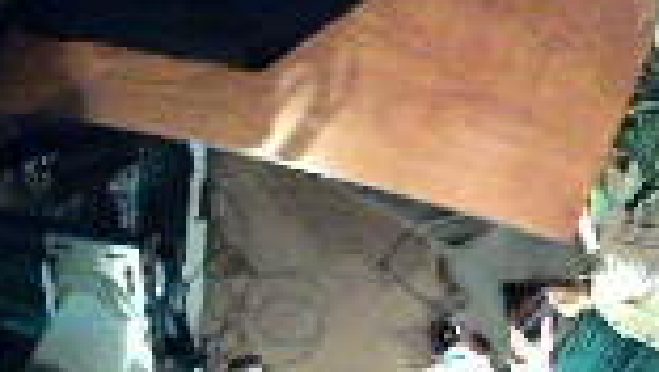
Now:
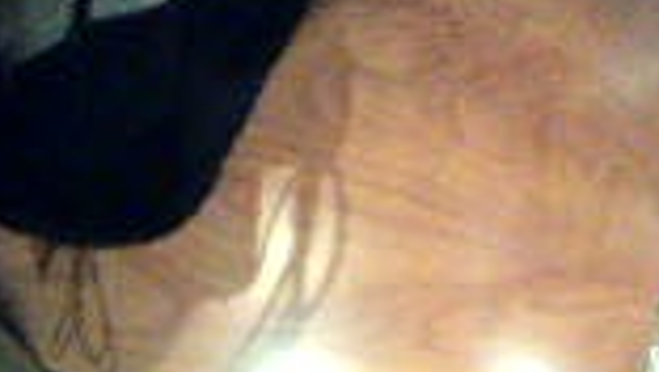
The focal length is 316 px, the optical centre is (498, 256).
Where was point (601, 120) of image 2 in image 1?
out of view
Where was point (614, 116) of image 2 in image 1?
out of view
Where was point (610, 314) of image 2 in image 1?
[544, 159]
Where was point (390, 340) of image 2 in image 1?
[353, 113]
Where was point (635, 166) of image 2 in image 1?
[581, 41]
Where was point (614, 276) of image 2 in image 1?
[550, 126]
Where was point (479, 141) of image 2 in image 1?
out of view
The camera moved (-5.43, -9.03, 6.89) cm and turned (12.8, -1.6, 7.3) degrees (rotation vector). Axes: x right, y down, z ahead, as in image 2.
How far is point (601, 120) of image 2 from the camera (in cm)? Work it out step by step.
Match in image 1: out of view, so can't triangulate
Estimated depth ≈ 24.0 cm
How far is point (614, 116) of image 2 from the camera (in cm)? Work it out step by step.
Match in image 1: out of view, so can't triangulate
Estimated depth ≈ 24.8 cm
